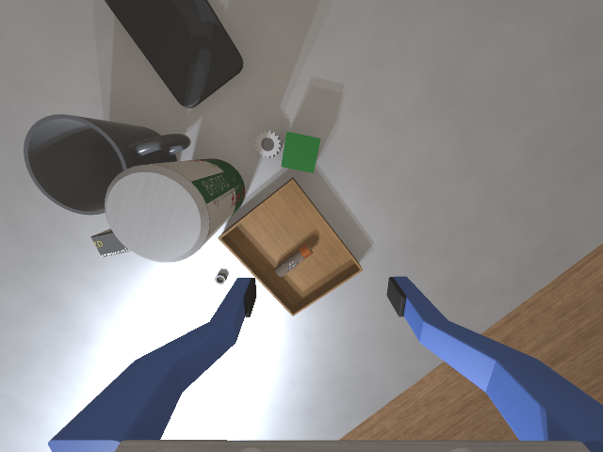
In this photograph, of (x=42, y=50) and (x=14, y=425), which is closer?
(x=42, y=50)

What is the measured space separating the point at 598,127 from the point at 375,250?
0.273m

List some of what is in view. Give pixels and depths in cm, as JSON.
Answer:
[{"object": "nut", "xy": [220, 281], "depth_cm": 29.6}, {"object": "tray", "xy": [285, 239], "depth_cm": 28.0}, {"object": "block", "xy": [300, 152], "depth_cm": 22.1}, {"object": "can", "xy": [172, 206], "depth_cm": 14.4}, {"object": "mug", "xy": [89, 157], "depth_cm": 22.3}, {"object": "phone", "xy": [182, 44], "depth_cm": 21.2}]

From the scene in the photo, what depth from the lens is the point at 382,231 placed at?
0.929 feet

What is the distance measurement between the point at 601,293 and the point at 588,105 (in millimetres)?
1805

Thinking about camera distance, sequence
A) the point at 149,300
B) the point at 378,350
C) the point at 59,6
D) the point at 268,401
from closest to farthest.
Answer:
the point at 59,6 → the point at 149,300 → the point at 378,350 → the point at 268,401

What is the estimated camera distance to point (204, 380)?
35.2 cm

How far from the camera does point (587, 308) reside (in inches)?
52.02

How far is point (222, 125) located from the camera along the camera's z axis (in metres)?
0.242

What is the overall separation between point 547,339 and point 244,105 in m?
2.088

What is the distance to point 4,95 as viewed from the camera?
0.228m

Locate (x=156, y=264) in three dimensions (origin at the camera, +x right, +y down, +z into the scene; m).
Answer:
(-0.182, 0.048, 0.289)

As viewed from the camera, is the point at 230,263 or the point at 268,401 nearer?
the point at 230,263

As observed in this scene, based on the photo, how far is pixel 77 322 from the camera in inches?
12.34

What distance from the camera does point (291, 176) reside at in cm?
26.0

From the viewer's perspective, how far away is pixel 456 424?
5.265 ft

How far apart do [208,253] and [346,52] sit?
0.874 feet

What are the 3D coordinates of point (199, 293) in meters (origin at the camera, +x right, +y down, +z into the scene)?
(-0.135, 0.089, 0.304)
